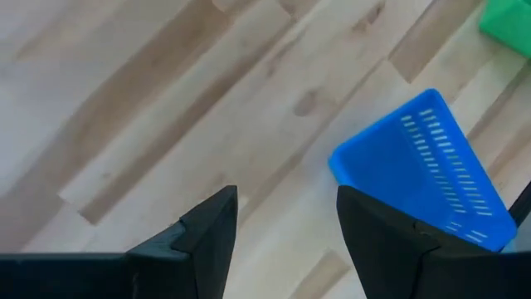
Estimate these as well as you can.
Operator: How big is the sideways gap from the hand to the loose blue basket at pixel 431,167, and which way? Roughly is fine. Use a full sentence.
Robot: To line the gripper up with the loose blue basket at pixel 431,167, it needs to move 16 centimeters to the right.
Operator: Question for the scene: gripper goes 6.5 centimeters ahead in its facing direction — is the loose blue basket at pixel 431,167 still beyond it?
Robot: Yes.
